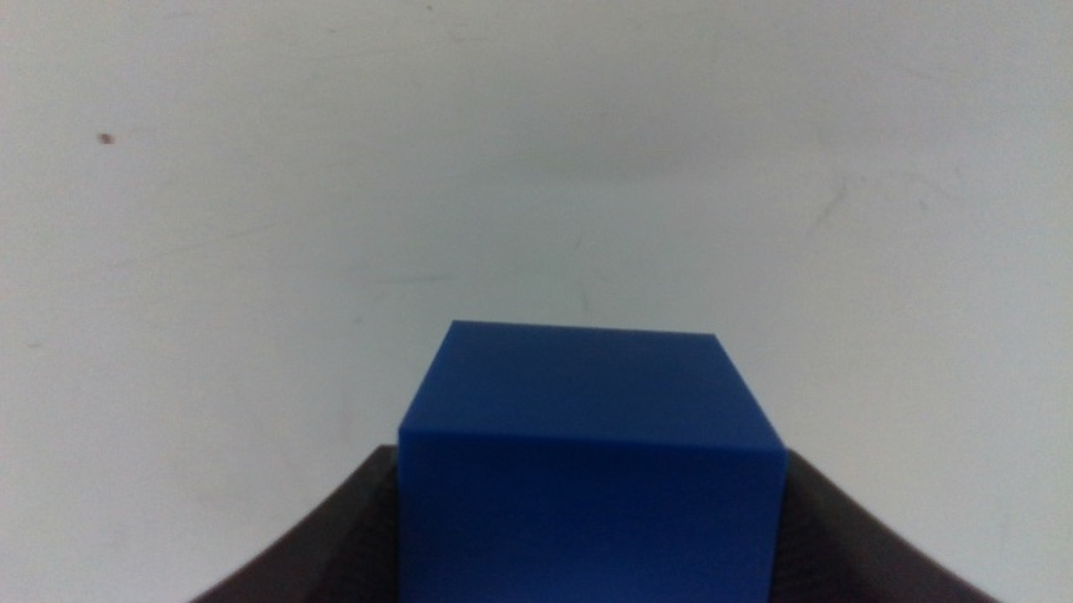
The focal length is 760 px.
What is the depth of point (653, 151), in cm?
22.8
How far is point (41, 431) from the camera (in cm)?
24.0
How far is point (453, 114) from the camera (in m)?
0.226
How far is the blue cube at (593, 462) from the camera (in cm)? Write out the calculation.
True span ≈ 5.2 cm
Endpoints: (398, 462), (785, 462)
Span in the image = 785 − 398 = 387 px
Depth = focal length × true span / span in the image = 760 × 5.2 / 387 = 10.2 cm
